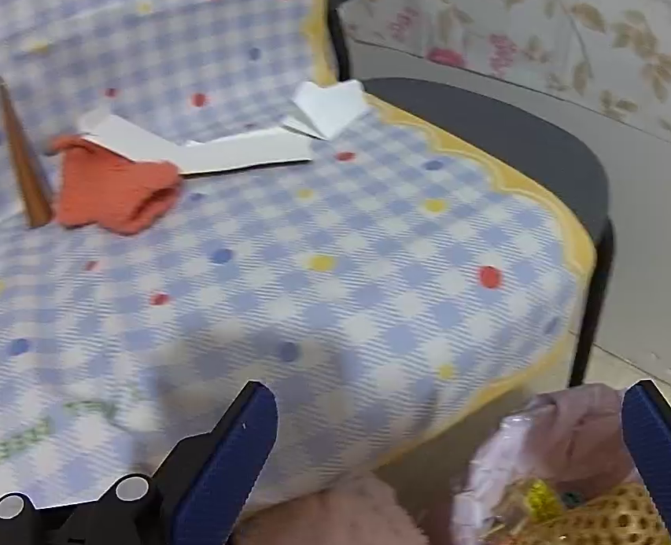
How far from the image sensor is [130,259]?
0.29m

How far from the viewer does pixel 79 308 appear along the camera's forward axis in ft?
0.85

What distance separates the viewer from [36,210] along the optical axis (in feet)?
1.16

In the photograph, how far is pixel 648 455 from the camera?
8.2 centimetres

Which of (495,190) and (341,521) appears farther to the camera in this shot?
(495,190)

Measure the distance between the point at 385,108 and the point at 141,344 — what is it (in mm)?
321

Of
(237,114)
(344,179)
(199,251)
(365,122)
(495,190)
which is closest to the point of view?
(199,251)

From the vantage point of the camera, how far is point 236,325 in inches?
9.73

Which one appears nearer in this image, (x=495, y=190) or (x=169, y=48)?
(x=495, y=190)

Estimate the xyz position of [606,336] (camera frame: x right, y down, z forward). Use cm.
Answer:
(45.9, 11.6, 73.4)

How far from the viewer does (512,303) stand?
265 millimetres

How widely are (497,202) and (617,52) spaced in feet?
1.22

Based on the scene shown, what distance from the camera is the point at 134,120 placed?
45.6cm

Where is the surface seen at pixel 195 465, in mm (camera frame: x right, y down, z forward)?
(-28, 36, 84)

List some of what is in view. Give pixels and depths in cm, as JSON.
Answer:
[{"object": "grey chair", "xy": [497, 133], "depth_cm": 38.4}, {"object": "checkered blanket", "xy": [300, 290], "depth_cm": 26.5}, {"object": "trash bin", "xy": [568, 416], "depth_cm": 39.5}]

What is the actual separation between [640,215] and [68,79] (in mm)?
720

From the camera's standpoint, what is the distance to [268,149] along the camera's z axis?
402 mm

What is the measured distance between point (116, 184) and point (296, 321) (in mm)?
181
